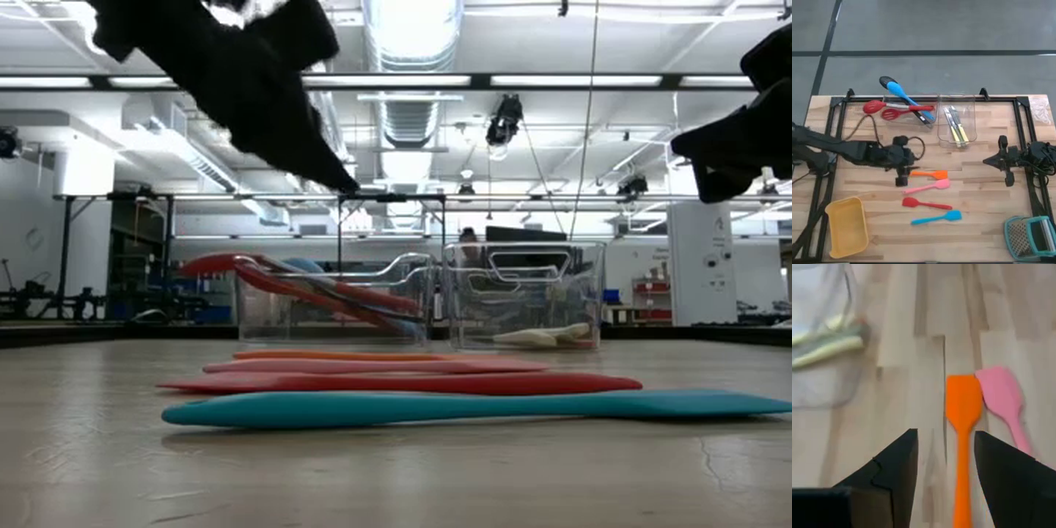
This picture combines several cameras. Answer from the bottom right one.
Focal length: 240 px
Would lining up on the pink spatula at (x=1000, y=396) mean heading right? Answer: yes
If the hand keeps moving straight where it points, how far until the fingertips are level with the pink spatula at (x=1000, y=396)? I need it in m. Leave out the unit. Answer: 0.144
